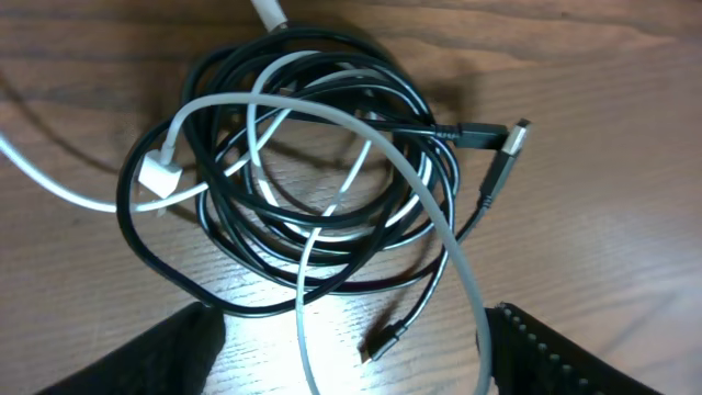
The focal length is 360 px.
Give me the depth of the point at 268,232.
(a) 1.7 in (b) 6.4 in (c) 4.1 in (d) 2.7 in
(b) 6.4 in
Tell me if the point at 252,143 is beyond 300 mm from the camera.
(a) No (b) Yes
(a) No
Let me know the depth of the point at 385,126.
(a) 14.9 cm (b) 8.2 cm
(a) 14.9 cm
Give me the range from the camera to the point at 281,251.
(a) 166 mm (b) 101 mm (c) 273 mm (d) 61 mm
(a) 166 mm
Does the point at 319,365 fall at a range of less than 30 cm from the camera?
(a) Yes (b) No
(a) Yes
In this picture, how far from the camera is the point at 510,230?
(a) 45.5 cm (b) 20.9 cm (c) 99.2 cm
(b) 20.9 cm
